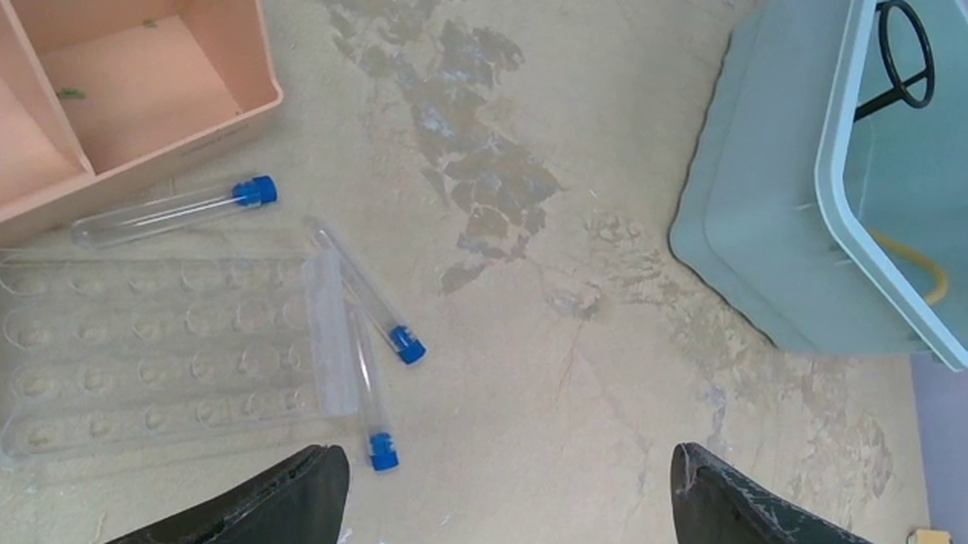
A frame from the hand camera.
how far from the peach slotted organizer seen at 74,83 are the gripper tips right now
About 0.257 m from the peach slotted organizer seen at 74,83.
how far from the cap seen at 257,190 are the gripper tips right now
About 0.219 m from the cap seen at 257,190.
